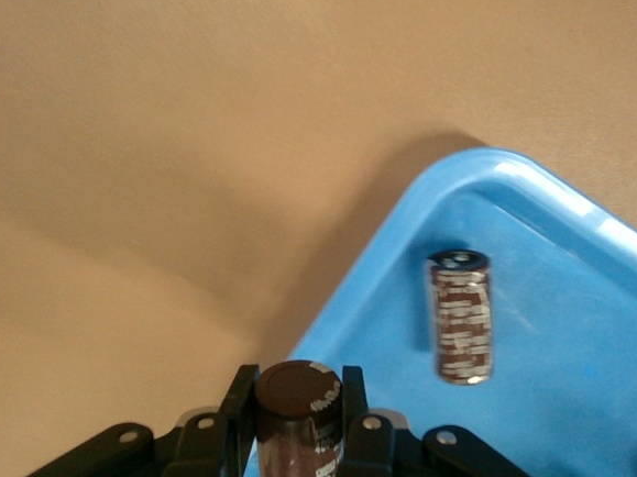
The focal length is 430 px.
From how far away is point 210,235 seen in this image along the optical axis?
22.8 centimetres

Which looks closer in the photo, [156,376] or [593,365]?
[593,365]

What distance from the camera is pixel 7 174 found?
0.230 metres

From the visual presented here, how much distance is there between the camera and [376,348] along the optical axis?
0.237 m

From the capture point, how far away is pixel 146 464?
4.22 inches

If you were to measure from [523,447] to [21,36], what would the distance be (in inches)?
13.65

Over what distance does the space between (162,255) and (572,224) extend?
0.201m

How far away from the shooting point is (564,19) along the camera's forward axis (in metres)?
0.181

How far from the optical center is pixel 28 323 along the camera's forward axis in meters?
0.258

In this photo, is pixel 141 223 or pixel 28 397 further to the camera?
pixel 28 397

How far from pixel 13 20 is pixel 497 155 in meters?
0.231

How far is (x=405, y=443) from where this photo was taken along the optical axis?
0.115 meters

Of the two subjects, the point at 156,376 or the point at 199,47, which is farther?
the point at 156,376

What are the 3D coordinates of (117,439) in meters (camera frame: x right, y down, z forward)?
(-0.051, 0.051, 0.108)

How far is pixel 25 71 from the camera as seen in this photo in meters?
0.212

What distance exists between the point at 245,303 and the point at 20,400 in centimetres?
17.2

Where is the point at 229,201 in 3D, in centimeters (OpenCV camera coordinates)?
(-4.6, -1.9, 22.1)
